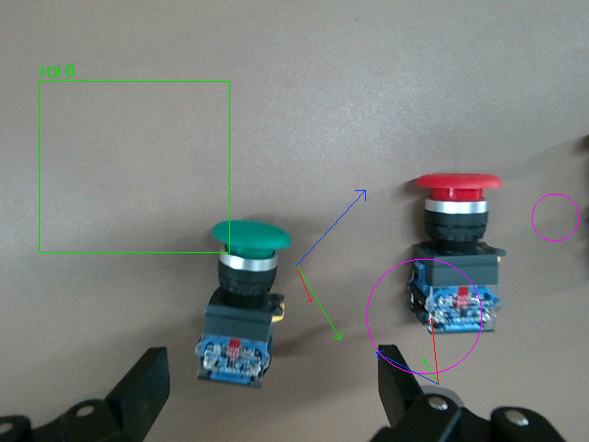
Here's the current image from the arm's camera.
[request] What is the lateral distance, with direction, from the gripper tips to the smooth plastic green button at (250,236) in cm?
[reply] left by 1.1
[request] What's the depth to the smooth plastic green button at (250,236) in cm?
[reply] 16.8
